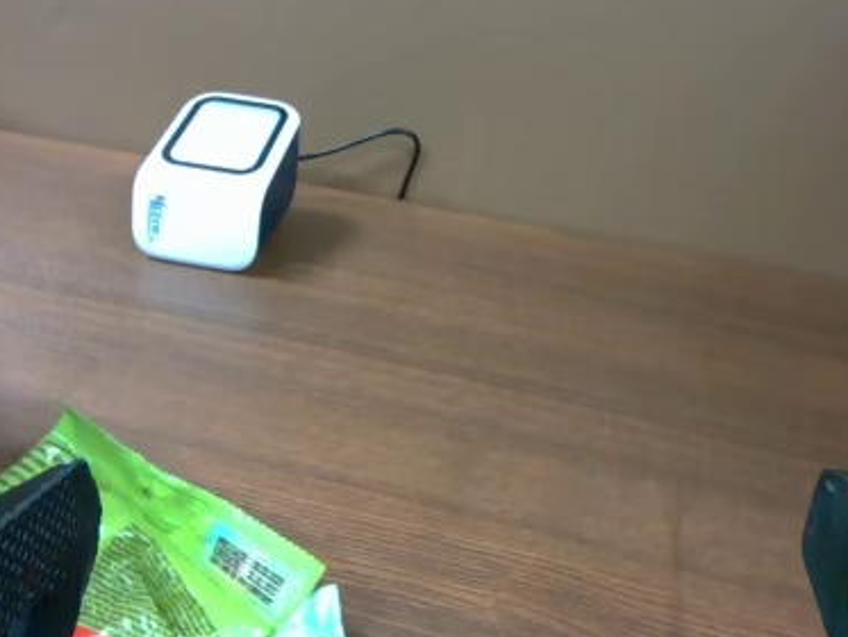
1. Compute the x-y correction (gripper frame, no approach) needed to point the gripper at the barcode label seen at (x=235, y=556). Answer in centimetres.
Left: 7.9 cm, down: 14.6 cm
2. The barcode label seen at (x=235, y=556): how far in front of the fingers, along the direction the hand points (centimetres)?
Approx. 12.0 cm
